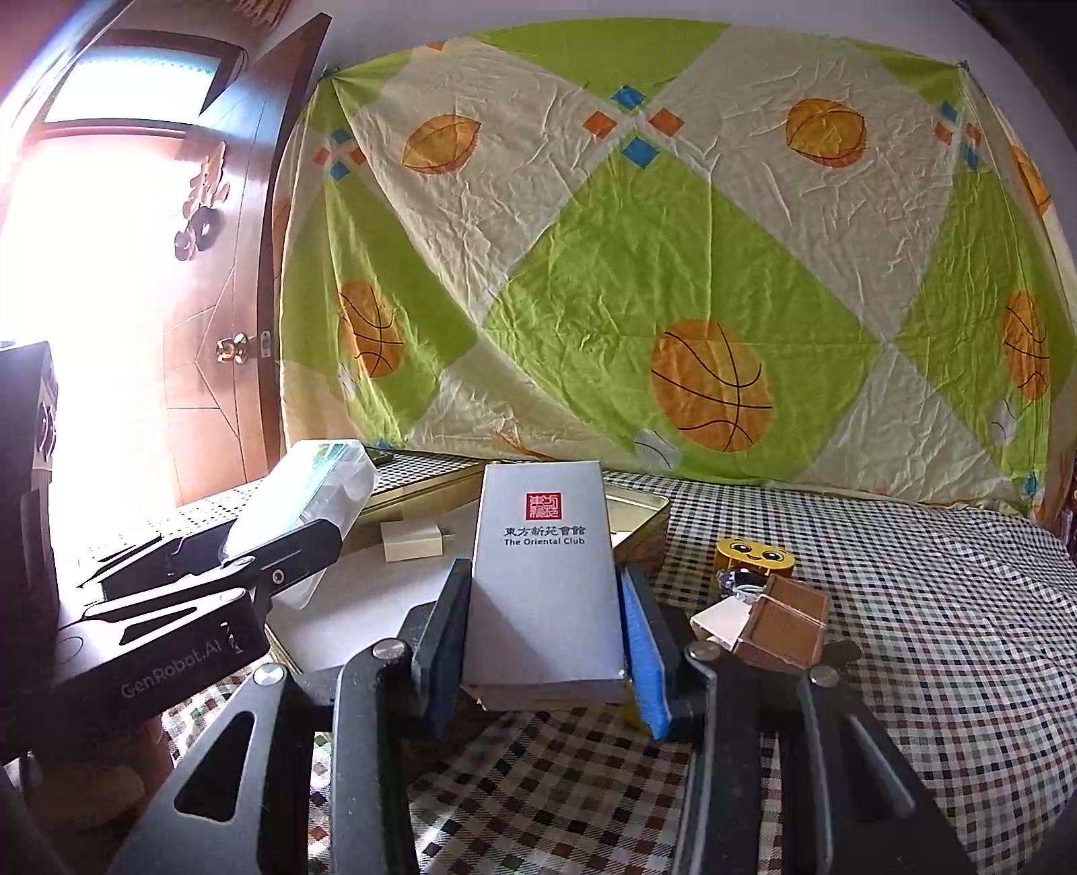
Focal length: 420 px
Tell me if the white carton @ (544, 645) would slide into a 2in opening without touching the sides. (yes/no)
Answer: yes
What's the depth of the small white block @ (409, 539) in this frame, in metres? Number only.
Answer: 0.303
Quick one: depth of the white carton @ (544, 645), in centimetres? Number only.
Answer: 9.4
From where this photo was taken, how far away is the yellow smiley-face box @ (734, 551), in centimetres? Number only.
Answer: 27.3
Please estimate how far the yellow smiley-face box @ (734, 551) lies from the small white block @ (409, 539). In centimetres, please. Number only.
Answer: 24.3
